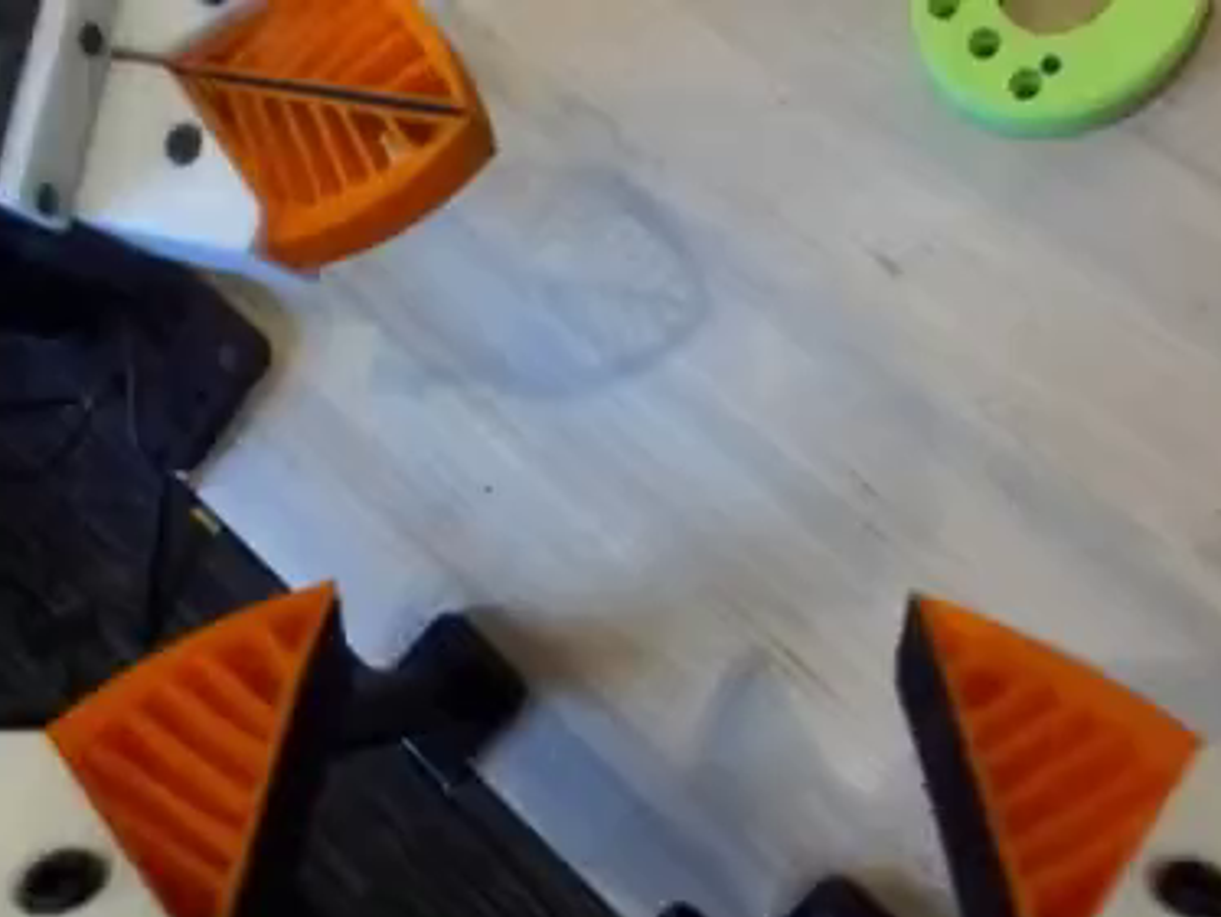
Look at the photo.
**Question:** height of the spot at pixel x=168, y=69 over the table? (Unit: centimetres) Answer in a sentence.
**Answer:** Relative to the table, the height of the spot at pixel x=168, y=69 is 18.1 cm.

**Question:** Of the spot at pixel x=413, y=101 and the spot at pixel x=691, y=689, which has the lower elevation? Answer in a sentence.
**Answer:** The one that's lower is the spot at pixel x=691, y=689.

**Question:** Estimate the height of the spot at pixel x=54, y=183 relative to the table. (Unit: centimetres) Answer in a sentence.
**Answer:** Measured up from the table, the spot at pixel x=54, y=183 is at 19.1 cm.

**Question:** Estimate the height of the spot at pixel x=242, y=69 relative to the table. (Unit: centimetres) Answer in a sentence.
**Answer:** Measured up from the table, the spot at pixel x=242, y=69 is at 17.8 cm.

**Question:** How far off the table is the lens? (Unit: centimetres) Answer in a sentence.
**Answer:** The lens's height over the table is 41.6 cm.

